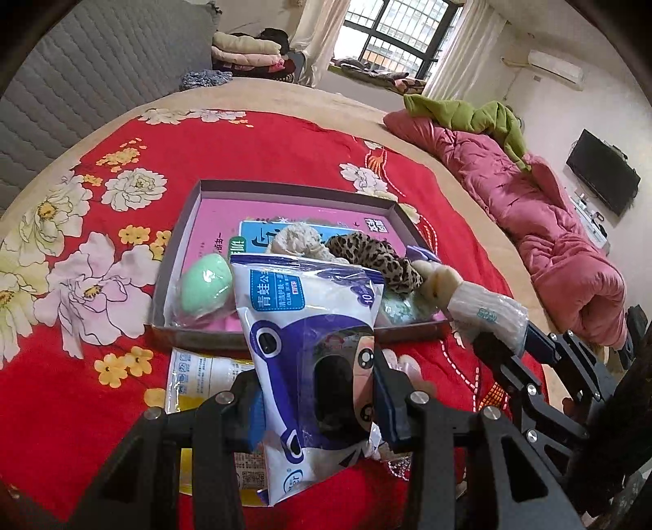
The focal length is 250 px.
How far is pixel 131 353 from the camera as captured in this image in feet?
0.467

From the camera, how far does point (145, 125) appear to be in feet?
1.222

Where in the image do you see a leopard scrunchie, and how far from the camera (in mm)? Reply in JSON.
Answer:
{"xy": [375, 257], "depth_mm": 225}

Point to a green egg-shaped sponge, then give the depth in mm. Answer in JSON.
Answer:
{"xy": [204, 285], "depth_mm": 170}

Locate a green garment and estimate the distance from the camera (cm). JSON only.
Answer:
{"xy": [469, 114], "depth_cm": 77.6}

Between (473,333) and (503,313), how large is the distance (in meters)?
0.024

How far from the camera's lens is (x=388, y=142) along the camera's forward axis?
0.790m

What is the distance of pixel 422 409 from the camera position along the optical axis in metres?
0.070

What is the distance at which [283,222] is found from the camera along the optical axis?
1.018ft

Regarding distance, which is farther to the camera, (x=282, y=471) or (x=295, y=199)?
(x=295, y=199)

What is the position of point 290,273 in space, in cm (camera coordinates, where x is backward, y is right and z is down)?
(-10.4, -1.4, -0.5)

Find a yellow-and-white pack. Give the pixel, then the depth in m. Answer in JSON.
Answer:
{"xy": [200, 375], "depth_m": 0.155}

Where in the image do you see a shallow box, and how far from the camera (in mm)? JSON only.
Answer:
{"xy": [294, 190], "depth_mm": 332}

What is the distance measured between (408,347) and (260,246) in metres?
0.192

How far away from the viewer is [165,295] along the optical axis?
7.07 inches

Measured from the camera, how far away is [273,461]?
80 mm

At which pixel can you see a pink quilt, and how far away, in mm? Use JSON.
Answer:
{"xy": [530, 212], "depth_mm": 571}

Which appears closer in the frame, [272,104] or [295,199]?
[295,199]

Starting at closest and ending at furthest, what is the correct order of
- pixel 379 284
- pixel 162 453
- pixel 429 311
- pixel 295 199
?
pixel 162 453 < pixel 379 284 < pixel 429 311 < pixel 295 199

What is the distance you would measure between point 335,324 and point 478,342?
96mm

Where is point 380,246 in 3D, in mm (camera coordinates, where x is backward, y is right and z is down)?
(-227, 53, -36)

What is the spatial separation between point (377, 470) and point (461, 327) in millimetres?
129

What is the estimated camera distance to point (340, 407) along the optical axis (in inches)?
3.70
